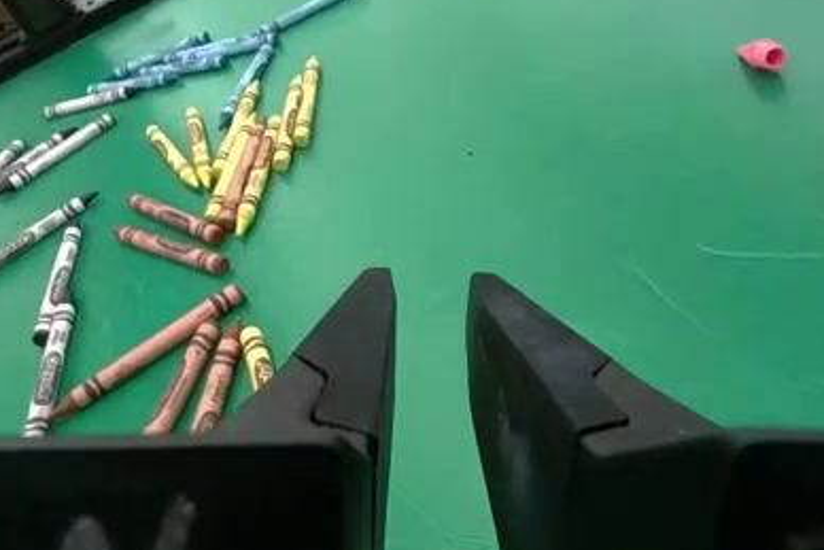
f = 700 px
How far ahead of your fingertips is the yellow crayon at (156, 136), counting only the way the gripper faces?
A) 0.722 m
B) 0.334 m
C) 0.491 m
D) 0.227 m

B

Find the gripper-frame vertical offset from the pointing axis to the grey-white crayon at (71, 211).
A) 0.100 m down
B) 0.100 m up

A

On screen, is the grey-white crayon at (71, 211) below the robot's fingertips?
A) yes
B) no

B

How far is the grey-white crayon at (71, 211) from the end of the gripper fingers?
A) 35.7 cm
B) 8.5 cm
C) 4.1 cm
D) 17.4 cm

A

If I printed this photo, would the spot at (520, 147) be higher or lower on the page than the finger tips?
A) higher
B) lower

A

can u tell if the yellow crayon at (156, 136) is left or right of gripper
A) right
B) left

B

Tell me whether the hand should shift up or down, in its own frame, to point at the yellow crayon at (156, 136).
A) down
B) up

A

